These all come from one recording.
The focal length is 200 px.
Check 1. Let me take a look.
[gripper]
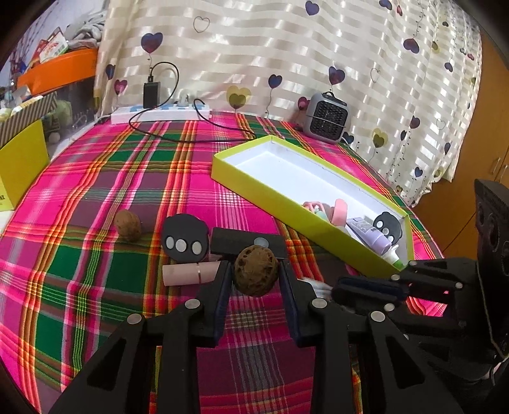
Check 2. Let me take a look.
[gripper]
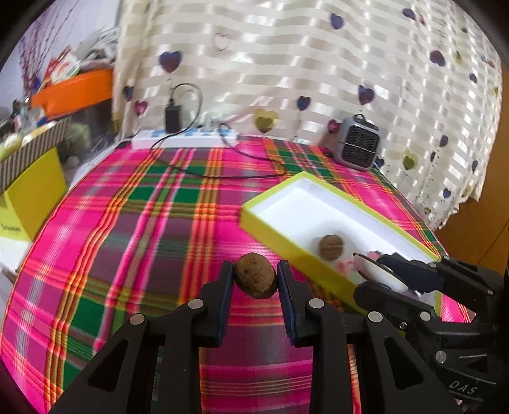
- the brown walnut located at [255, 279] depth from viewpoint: 105 mm
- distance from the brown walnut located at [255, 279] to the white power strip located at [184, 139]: 397 mm
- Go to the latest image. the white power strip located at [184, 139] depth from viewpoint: 401 mm
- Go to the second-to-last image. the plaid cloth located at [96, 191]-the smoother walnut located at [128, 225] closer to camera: the smoother walnut
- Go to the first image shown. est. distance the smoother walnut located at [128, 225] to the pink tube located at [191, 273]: 70 mm
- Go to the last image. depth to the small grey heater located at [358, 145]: 423 mm
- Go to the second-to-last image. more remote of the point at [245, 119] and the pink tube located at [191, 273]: the point at [245, 119]
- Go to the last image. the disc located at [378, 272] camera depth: 99 mm
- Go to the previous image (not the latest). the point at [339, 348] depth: 51 mm
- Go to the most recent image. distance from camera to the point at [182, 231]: 225 mm
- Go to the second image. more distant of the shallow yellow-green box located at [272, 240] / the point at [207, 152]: the point at [207, 152]
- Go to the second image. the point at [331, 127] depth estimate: 501 mm
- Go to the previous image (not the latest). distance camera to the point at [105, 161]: 236 mm
